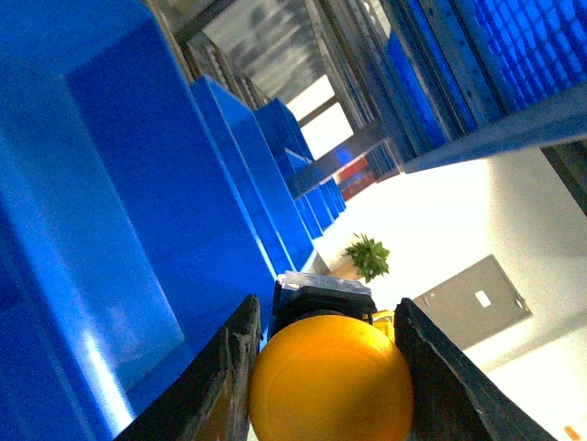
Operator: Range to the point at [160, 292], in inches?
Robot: 20.1
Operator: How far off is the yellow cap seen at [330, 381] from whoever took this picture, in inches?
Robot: 3.1
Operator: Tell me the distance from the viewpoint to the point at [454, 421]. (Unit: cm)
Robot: 6.5
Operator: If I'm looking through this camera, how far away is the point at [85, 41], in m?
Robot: 0.465
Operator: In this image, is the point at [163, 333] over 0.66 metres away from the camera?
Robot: no
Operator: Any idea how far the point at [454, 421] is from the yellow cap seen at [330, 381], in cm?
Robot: 2.5
